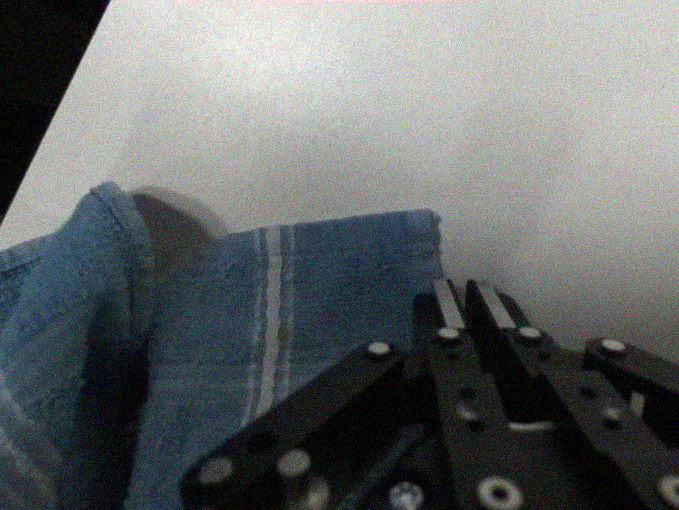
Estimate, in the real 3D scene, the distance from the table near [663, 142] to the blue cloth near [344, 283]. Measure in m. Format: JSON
{"value_m": 0.119}
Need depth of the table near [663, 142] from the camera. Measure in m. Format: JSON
{"value_m": 0.158}
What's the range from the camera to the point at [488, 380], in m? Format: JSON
{"value_m": 0.098}
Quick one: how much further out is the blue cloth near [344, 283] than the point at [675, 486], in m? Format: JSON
{"value_m": 0.109}
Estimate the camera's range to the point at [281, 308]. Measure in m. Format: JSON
{"value_m": 0.177}
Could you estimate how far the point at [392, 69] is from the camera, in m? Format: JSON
{"value_m": 0.171}
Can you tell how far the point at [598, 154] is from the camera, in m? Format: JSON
{"value_m": 0.162}
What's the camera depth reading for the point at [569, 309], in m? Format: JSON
{"value_m": 0.170}
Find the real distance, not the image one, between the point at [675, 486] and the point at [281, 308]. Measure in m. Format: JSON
{"value_m": 0.130}
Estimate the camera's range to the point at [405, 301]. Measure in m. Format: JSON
{"value_m": 0.172}
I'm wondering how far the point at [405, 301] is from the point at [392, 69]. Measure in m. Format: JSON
{"value_m": 0.082}
